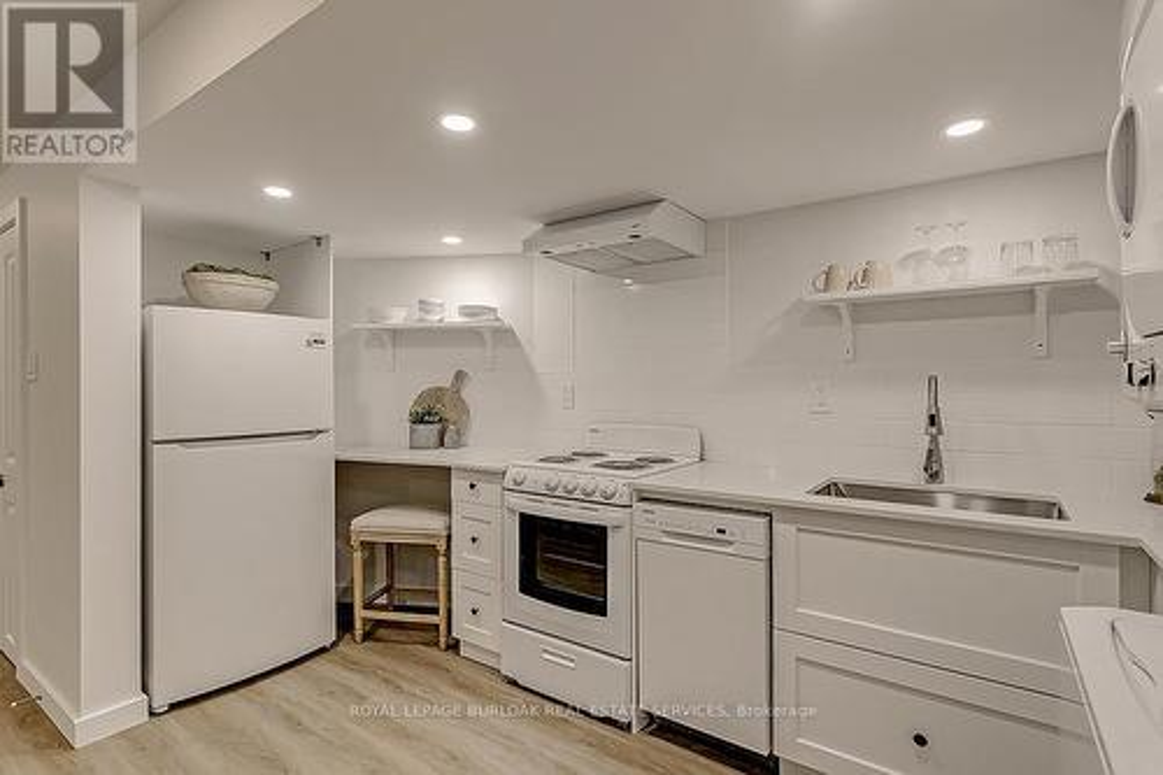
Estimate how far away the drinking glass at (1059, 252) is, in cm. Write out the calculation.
Endpoints: (1040, 252), (1079, 252)
True span ≈ 12.4 cm
Span in pixels = 1079 - 1040 = 39 px
Focal length ≈ 600 px
Depth = focal length · true span / span in pixels = 600 · 12.4 / 39 = 190.8 cm
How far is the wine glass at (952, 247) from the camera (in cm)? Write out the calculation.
Endpoints: (952, 221), (952, 280)
True span ≈ 21.3 cm
Span in pixels = 280 - 221 = 59 px
Depth = focal length · true span / span in pixels = 600 · 21.3 / 59 = 216.6 cm
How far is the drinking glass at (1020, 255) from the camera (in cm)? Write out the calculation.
Endpoints: (999, 256), (1036, 256)
True span ≈ 12.2 cm
Span in pixels = 1036 - 999 = 37 px
Depth = focal length · true span / span in pixels = 600 · 12.2 / 37 = 197.8 cm
